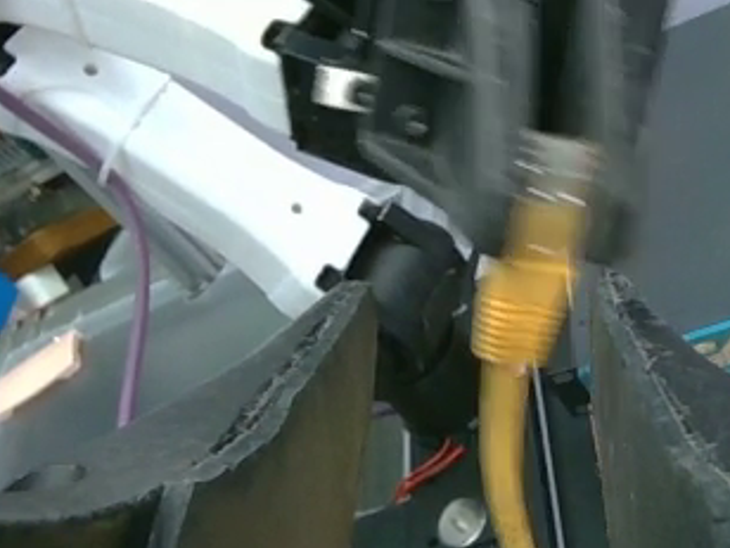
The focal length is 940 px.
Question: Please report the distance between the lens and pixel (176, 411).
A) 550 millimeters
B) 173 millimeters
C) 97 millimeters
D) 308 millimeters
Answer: C)

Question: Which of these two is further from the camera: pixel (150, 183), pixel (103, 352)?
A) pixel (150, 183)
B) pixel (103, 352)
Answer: B)

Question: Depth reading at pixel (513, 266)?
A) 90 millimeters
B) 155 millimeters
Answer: B)

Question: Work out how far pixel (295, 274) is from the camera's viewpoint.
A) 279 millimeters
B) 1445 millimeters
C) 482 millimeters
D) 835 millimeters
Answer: C)

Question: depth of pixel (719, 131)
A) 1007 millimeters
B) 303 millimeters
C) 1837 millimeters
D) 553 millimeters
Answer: D)

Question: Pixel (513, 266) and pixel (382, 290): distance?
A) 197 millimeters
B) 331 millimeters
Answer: B)

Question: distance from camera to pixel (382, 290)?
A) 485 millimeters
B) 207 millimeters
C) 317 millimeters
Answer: A)

